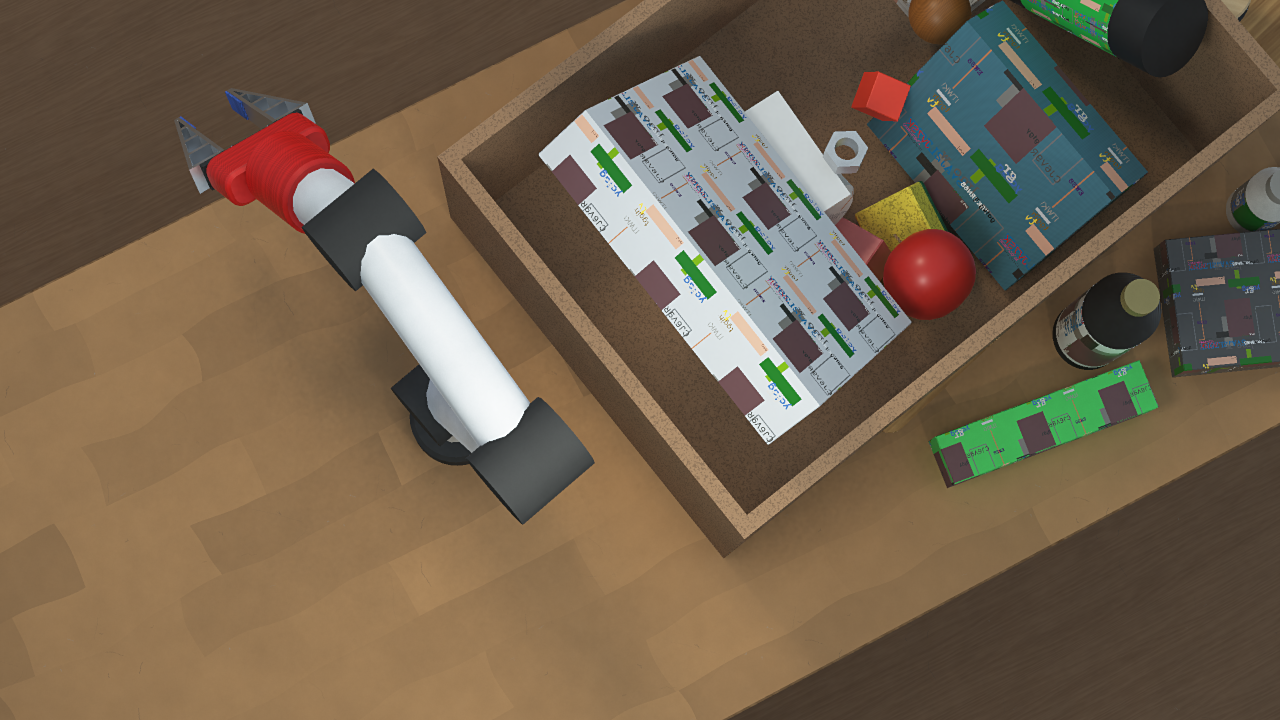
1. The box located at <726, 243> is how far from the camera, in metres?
1.69 metres
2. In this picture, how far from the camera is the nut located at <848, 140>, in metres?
1.84 metres
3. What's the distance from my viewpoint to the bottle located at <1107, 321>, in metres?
1.84 metres
